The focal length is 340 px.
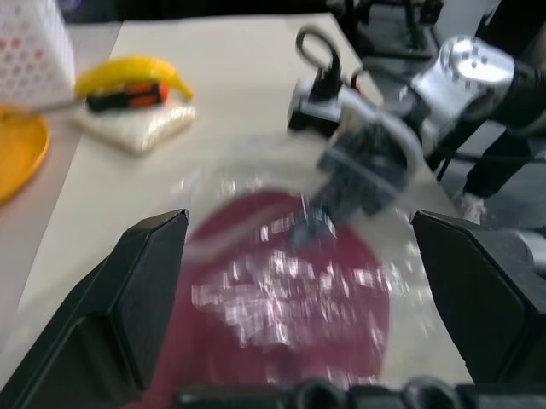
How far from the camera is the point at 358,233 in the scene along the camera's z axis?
0.281 metres

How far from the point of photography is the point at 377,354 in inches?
8.30

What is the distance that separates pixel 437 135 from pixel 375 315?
0.147m

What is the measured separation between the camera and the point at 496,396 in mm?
48

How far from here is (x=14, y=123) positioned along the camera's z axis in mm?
365

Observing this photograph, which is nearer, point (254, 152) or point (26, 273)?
point (26, 273)

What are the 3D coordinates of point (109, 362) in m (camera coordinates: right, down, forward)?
(-0.031, 0.030, 0.063)

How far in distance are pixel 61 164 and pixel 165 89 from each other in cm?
13.8

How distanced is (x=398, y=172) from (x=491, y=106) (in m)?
0.117

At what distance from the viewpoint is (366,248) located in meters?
0.259

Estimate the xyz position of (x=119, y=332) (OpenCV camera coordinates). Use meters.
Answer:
(-0.028, 0.023, 0.061)

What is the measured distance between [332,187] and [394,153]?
2.04 inches

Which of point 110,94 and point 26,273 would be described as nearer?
point 26,273

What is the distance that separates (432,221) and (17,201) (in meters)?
0.352

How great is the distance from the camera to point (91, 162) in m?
0.343

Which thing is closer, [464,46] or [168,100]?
[464,46]

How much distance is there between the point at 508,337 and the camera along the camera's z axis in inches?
2.46

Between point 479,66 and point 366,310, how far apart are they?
213 mm

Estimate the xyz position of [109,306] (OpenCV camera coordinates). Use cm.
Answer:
(-2.9, 1.8, 5.9)

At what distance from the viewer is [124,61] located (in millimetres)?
376

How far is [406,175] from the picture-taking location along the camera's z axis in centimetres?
24.7
